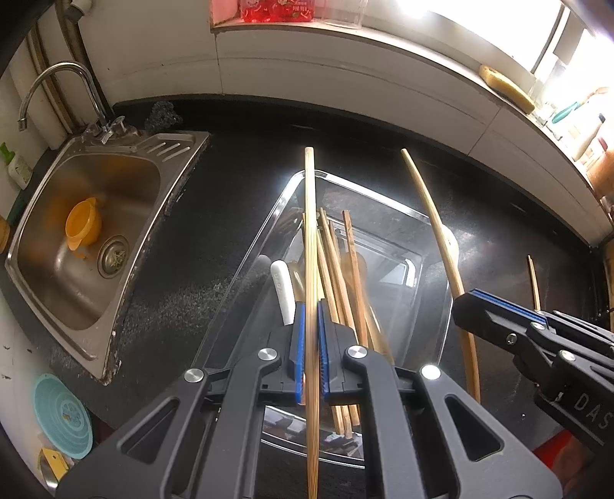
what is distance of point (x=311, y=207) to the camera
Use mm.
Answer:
144 mm.
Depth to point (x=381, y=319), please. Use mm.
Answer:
239 mm.
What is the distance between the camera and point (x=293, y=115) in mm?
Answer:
339 mm.
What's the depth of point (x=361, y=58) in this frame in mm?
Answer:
236 mm.
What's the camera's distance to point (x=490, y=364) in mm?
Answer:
222 mm.
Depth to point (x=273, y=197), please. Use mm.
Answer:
291 mm.
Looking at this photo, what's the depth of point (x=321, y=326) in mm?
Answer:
100 mm.
